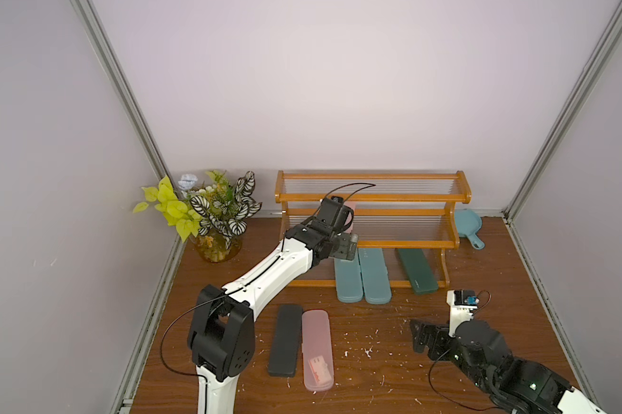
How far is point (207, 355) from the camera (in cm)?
53.2
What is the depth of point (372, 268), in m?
1.042
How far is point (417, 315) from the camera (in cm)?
99.1
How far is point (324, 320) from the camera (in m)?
0.963
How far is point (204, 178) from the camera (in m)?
0.999
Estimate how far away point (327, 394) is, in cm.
84.3
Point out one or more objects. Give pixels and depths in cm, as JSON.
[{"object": "potted plant in vase", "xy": [210, 213], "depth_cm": 87.9}]
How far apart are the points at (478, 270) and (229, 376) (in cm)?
84.1
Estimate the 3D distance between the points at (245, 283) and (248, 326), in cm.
7.5
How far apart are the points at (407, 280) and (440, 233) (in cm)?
19.0
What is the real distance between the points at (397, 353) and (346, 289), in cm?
22.0
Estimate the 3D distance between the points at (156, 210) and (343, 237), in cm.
50.8
